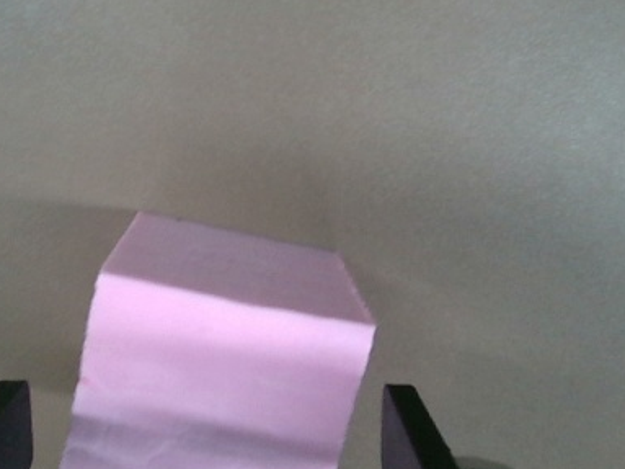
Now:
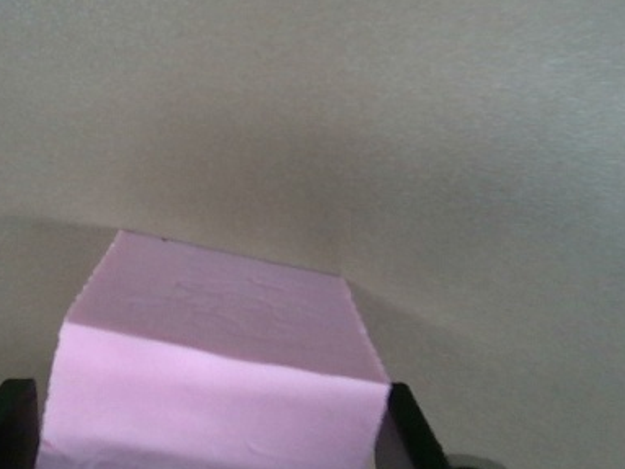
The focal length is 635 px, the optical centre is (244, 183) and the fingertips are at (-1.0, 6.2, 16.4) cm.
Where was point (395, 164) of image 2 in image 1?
[382, 149]
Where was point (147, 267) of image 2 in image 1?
[166, 238]
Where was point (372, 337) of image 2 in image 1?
[362, 296]
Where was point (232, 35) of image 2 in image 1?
[237, 38]
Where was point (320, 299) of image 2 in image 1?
[317, 268]
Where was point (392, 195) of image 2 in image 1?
[380, 178]
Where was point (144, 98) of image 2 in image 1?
[161, 94]
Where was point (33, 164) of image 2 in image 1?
[62, 153]
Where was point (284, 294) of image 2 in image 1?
[285, 263]
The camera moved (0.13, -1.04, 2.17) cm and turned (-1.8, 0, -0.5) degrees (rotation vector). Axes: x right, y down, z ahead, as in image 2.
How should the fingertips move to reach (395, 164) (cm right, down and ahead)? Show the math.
Same point in image 1: (382, 149)
Lens distortion: small
With the camera's turn undone = (382, 149) rotated by (1.8, 0, 0.5) degrees = (383, 130)
Shift in y = 130 - 164 = -34 px
Pixels from centre = 130 - 183 = -53 px
Depth = (focal length · move down - pixels from centre · move ahead) / shift = (635 · (-1.04) - (-53) · 2.17) / (-34) = (-660.4 - (-115.01)) / (-34) = -545.39 / (-34) = 16.0 cm
Right of the camera = (x - centre x) · depth / focal length = (395 - 244) · 16.0 / 635 = 3.8 cm
Down from the camera = (y - centre y) · depth / focal length = (164 - 183) · 16.0 / 635 = -0.5 cm
From the fingertips = (right, down, depth) - fingertips = (3.8, -0.5, 16.0) - (-1.0, 6.2, 16.4) = (4.8, -6.7, -0.4) cm
Is that point where the fingertips would close? no
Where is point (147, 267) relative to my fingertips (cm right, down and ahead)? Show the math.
Same point in image 1: (166, 238)
Lens distortion: small
With the camera's turn undone = (166, 238) rotated by (1.8, 0, 0.5) degrees = (166, 217)
Shift in y = 217 - 267 = -50 px
Pixels from centre = 217 - 183 = 34 px
Depth = (focal length · move down - pixels from centre · move ahead) / shift = (635 · (-1.04) - 34 · 2.17) / (-50) = (-660.4 - 73.78) / (-50) = -734.18 / (-50) = 14.7 cm
Right of the camera = (x - centre x) · depth / focal length = (147 - 244) · 14.7 / 635 = -2.2 cm
Down from the camera = (y - centre y) · depth / focal length = (267 - 183) · 14.7 / 635 = 1.9 cm
From the fingertips = (right, down, depth) - fingertips = (-2.2, 1.9, 14.7) - (-1.0, 6.2, 16.4) = (-1.2, -4.3, -1.7) cm
Is that point where the fingertips would close? no
